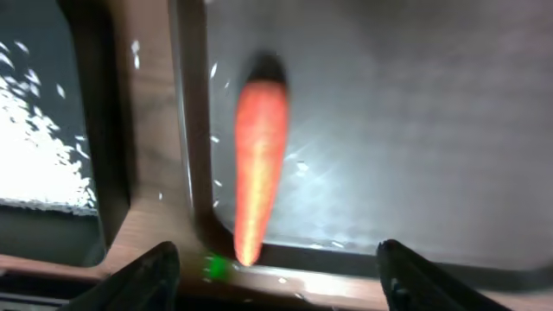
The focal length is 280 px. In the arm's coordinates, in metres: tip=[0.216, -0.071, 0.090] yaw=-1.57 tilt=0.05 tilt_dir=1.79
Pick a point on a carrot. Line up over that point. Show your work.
Carrot: pixel (262, 116)
Where the gripper would land: (284, 149)
Error right in the image ≈ -0.012 m
Error up in the image ≈ 0.023 m
Image right, in the arm's axes = (cos(yaw), sin(yaw)) = (cos(-1.57), sin(-1.57)) = (0.001, -1.000)
Image up, in the arm's axes = (-sin(yaw), cos(yaw)) = (1.000, 0.001)
Move = error right · image right + error up · image up = -0.012 · (0.001, -1.000) + 0.023 · (1.000, 0.001) = (0.023, 0.012) m
New position = tip + move = (0.216, -0.071) + (0.023, 0.012) = (0.239, -0.059) m
Distance to move = √(0.023² + 0.012²) = 0.026 m
Lined up to begin with (within 0.02 m)? 0.026 ≥ 0.02, so no
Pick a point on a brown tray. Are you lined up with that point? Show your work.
Brown tray: pixel (419, 160)
Where the gripper would land: (284, 149)
Error right in the image ≈ 0.087 m
Error up in the image ≈ -0.009 m
Image right, in the arm's axes = (cos(yaw), sin(yaw)) = (cos(-1.57), sin(-1.57)) = (0.001, -1.000)
Image up, in the arm's axes = (-sin(yaw), cos(yaw)) = (1.000, 0.001)
Move = error right · image right + error up · image up = 0.087 · (0.001, -1.000) + (-0.009) · (1.000, 0.001) = (-0.009, -0.087) m
New position = tip + move = (0.216, -0.071) + (-0.009, -0.087) = (0.207, -0.158) m
Distance to move = √((-0.009)² + (-0.087)²) = 0.087 m
Lined up (within 0.02 m)? 0.087 ≥ 0.02, so no
